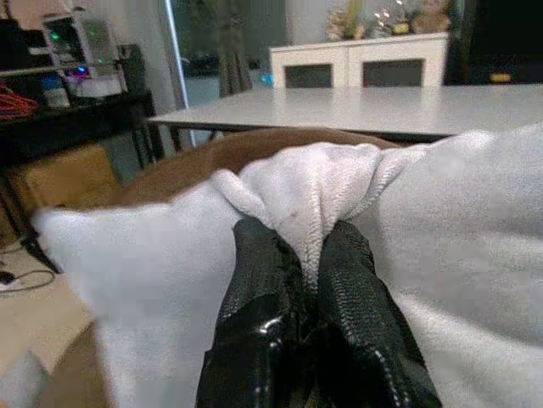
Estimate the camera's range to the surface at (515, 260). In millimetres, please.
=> 84 mm
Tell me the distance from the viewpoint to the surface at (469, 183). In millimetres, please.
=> 91 mm
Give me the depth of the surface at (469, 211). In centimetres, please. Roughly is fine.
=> 9 cm
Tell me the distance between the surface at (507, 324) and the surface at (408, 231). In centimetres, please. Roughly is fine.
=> 3 cm
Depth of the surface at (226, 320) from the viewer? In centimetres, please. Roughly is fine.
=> 6 cm
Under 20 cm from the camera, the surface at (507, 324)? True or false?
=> true
